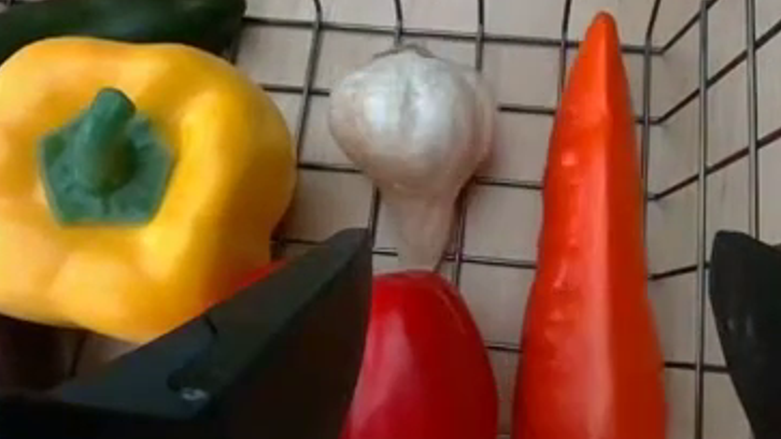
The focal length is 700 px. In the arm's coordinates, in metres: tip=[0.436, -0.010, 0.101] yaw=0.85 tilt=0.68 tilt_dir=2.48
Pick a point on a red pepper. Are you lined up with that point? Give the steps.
Red pepper: at (422, 392)
Spot straight below the gripper: (535, 313)
Offset right in the image ≈ -0.025 m
Offset up in the image ≈ -0.019 m
Image right, in the arm's axes = (cos(yaw), sin(yaw)) = (cos(0.85), sin(0.85)) = (0.660, 0.751)
Image up, in the arm's axes = (-sin(yaw), cos(yaw)) = (-0.751, 0.660)
Move = offset right × image right + offset up × image up = -0.025 × (0.660, 0.751) + (-0.019) × (-0.751, 0.660) = (-0.002, -0.031) m
Target = tip + move = (0.436, -0.010) + (-0.002, -0.031) = (0.434, -0.041) m
Distance to move = √((-0.002)² + (-0.031)²) = 0.031 m
Lined up (within 0.02 m)? 0.031 ≥ 0.02, so no
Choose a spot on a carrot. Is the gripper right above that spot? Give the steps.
Carrot: at (588, 285)
Spot straight below the gripper: (535, 313)
Offset right in the image ≈ 0.014 m
Offset up in the image ≈ 0.007 m
Image right, in the arm's axes = (cos(yaw), sin(yaw)) = (cos(0.85), sin(0.85)) = (0.660, 0.751)
Image up, in the arm's axes = (-sin(yaw), cos(yaw)) = (-0.751, 0.660)
Move = offset right × image right + offset up × image up = 0.014 × (0.660, 0.751) + 0.007 × (-0.751, 0.660) = (0.004, 0.015) m
Target = tip + move = (0.436, -0.010) + (0.004, 0.015) = (0.440, 0.005) m
Distance to move = √(0.004² + 0.015²) = 0.016 m
Lined up (within 0.02 m)? 0.016 < 0.02, so yes
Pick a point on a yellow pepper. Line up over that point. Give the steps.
Yellow pepper: at (110, 179)
Spot straight below the gripper: (535, 313)
Offset right in the image ≈ -0.094 m
Offset up in the image ≈ 0.025 m
Image right, in the arm's axes = (cos(yaw), sin(yaw)) = (cos(0.85), sin(0.85)) = (0.660, 0.751)
Image up, in the arm's axes = (-sin(yaw), cos(yaw)) = (-0.751, 0.660)
Move = offset right × image right + offset up × image up = -0.094 × (0.660, 0.751) + 0.025 × (-0.751, 0.660) = (-0.081, -0.054) m
Target = tip + move = (0.436, -0.010) + (-0.081, -0.054) = (0.355, -0.064) m
Distance to move = √((-0.081)² + (-0.054)²) = 0.097 m
Lined up before the move (within 0.02 m)? 0.097 ≥ 0.02, so no
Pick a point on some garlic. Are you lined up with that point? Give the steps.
Garlic: at (412, 119)
Spot straight below the gripper: (535, 313)
Offset right in the image ≈ -0.032 m
Offset up in the image ≈ 0.050 m
Image right, in the arm's axes = (cos(yaw), sin(yaw)) = (cos(0.85), sin(0.85)) = (0.660, 0.751)
Image up, in the arm's axes = (-sin(yaw), cos(yaw)) = (-0.751, 0.660)
Move = offset right × image right + offset up × image up = -0.032 × (0.660, 0.751) + 0.050 × (-0.751, 0.660) = (-0.059, 0.009) m
Target = tip + move = (0.436, -0.010) + (-0.059, 0.009) = (0.377, -0.001) m
Distance to move = √((-0.059)² + 0.009²) = 0.060 m
Lined up (within 0.02 m)? 0.060 ≥ 0.02, so no
